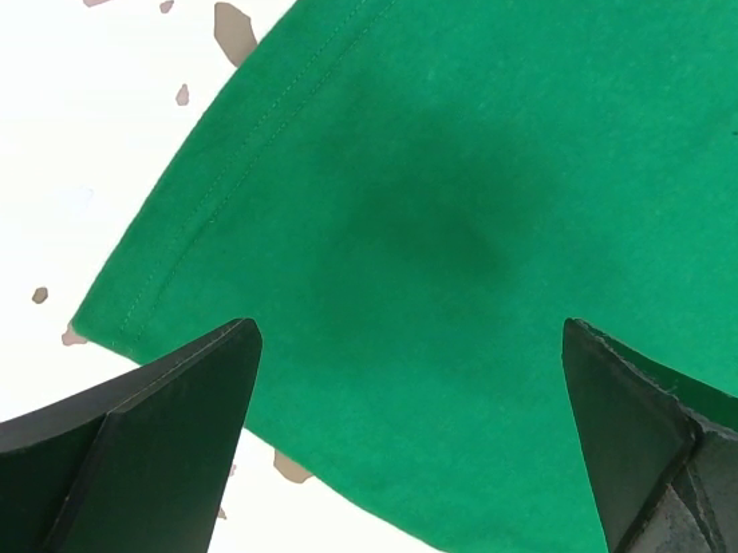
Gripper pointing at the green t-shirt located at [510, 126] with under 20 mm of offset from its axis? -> No.
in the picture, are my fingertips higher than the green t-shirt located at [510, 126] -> No.
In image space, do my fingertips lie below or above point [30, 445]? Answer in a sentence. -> In the picture, the fingertips are above point [30, 445].
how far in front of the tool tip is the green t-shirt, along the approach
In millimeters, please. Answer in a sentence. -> Along the tool axis, the green t-shirt sits beyond the tool tip by 63 mm.
